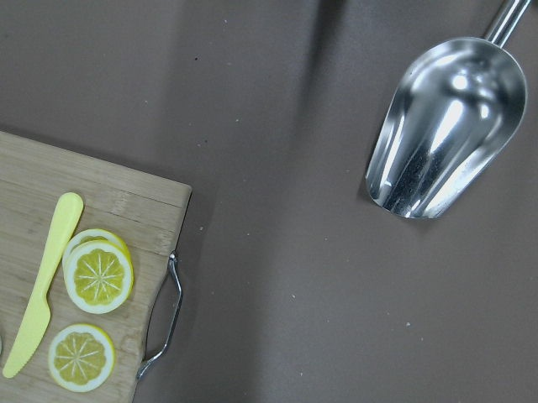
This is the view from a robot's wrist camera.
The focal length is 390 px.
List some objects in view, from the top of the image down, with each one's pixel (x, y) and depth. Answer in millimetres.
- metal scoop: [456, 107], 310 mm
- yellow plastic knife: [68, 209], 335 mm
- wooden cutting board: [146, 211], 339 mm
- lemon slice: [89, 234], 333 mm
- lemon slice: [98, 276], 324 mm
- lemon slice: [81, 358], 335 mm

